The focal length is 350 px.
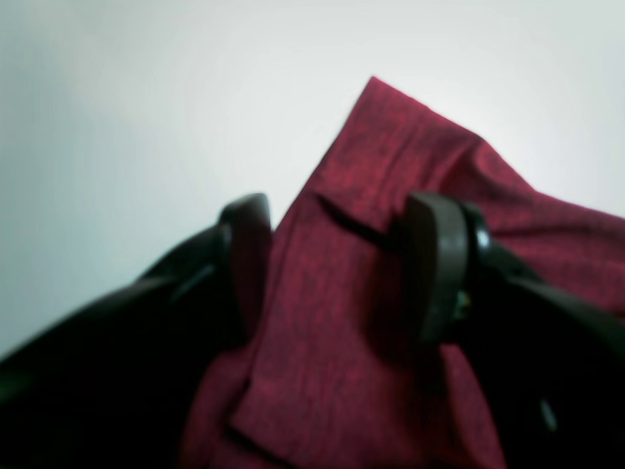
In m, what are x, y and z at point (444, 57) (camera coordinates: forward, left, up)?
(0.137, -0.053, 0.070)

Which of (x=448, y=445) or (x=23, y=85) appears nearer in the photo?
(x=448, y=445)

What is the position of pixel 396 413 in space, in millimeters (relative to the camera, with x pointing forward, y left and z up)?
(110, -27, -57)

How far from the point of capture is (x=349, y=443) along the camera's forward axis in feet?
0.356

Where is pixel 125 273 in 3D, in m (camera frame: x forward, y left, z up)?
(0.126, 0.063, -0.013)

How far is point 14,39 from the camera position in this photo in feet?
0.506

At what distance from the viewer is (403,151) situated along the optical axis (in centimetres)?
13.1

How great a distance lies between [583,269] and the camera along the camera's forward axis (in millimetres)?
119

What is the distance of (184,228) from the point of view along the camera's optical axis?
128mm

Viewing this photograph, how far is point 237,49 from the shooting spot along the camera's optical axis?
0.475 feet

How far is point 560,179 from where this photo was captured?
12.1 centimetres

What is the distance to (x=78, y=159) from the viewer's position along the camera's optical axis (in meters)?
0.138

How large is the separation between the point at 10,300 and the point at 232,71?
113mm

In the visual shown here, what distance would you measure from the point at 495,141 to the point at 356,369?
0.316ft

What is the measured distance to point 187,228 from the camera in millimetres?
128

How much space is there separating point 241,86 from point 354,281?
8.7cm

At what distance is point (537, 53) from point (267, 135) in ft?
0.368

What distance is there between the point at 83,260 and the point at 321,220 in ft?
0.274

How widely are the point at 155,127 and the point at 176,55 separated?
1.27 inches
